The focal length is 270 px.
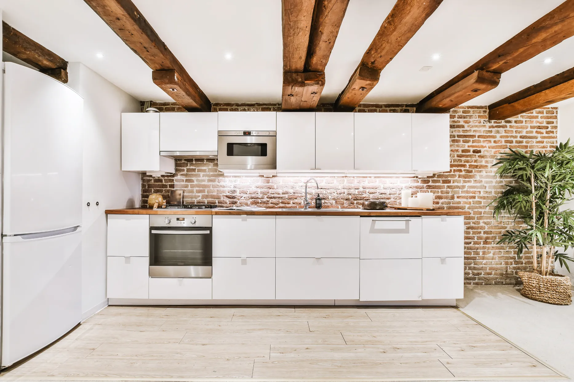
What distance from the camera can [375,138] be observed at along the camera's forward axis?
3143 millimetres

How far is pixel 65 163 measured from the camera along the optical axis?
2119mm

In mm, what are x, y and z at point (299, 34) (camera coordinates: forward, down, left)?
(1693, -995, -77)

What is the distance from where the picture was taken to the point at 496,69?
232cm

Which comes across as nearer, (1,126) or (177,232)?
(1,126)

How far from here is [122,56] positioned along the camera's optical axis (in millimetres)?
2322

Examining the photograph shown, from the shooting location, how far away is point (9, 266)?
1.77 metres

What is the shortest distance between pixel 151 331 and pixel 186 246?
0.81 m

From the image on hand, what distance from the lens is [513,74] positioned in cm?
265

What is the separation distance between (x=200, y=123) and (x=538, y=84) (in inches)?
148

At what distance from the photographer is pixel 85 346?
206 cm

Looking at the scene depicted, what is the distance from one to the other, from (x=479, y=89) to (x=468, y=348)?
226 cm

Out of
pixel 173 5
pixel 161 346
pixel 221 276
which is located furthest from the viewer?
pixel 221 276

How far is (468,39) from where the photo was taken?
6.74ft

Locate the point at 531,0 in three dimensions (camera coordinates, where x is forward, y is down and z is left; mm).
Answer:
(1639, -1168, -1498)

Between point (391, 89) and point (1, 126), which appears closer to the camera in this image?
point (1, 126)

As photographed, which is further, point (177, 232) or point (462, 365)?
point (177, 232)

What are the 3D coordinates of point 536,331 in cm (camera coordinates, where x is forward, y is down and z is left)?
(232, 122, -217)

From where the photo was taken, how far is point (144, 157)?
122 inches

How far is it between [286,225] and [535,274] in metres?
2.88

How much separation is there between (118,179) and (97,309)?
136 cm

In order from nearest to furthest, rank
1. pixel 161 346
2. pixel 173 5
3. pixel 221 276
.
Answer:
pixel 173 5, pixel 161 346, pixel 221 276

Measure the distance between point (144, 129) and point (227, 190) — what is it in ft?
3.91
